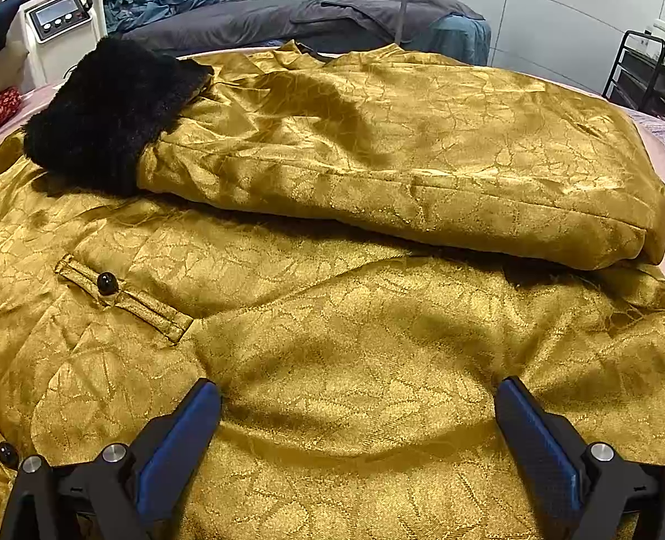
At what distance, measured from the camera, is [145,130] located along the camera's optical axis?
0.16 metres

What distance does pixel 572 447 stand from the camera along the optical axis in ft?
0.20

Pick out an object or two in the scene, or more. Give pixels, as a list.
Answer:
- folded sleeve (414,163)
- rack (654,88)

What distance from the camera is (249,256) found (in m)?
0.14

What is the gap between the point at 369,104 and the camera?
0.18m

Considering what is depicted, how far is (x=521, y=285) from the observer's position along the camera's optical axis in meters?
0.12

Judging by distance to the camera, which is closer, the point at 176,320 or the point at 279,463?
the point at 279,463

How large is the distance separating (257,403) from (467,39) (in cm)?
97.8

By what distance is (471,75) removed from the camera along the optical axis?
0.18 metres

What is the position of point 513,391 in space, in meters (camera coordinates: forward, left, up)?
(0.090, -0.055, -0.037)

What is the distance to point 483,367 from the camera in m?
0.11

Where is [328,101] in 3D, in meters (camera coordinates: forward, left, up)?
(0.189, 0.004, 0.102)

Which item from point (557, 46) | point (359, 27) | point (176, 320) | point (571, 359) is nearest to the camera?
point (571, 359)

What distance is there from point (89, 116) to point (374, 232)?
0.18 meters

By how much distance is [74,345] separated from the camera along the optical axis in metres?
0.11

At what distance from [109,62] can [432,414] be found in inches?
9.88

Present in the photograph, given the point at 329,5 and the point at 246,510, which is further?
the point at 329,5

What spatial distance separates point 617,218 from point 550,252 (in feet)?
0.12
